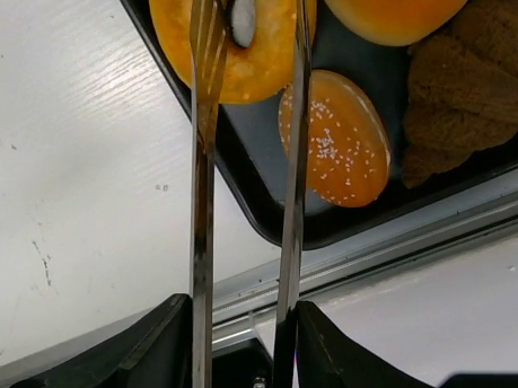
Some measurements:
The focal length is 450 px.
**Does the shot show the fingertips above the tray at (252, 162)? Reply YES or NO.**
NO.

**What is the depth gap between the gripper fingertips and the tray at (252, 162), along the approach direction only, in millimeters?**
About 149 mm.

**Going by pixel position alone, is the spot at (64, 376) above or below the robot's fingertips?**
Below.

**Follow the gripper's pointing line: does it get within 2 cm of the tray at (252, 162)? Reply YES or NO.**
NO.

